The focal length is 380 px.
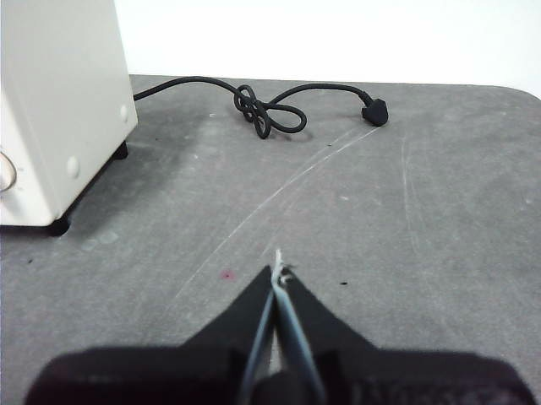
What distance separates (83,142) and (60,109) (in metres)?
0.040

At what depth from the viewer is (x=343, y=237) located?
1.073 feet

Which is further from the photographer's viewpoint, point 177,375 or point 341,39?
point 341,39

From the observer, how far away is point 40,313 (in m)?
0.255

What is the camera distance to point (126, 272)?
28.8 cm

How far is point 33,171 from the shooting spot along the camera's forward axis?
265mm

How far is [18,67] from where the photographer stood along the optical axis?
245 millimetres

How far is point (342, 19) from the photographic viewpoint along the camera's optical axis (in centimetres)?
63.2

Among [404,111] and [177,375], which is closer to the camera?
[177,375]

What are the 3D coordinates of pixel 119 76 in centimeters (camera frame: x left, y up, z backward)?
(15.9, 12.6, -38.6)

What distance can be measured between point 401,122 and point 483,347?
1.189 ft

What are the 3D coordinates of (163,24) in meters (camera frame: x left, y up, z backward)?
(0.196, 0.305, -0.661)

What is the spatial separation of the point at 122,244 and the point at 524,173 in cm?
42.0

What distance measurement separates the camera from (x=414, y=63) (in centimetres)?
65.9

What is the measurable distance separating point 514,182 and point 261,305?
40.2cm

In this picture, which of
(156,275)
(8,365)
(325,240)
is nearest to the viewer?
(8,365)

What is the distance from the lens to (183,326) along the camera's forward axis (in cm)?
24.9

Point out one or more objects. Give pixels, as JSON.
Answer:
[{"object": "cord", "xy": [265, 105]}]
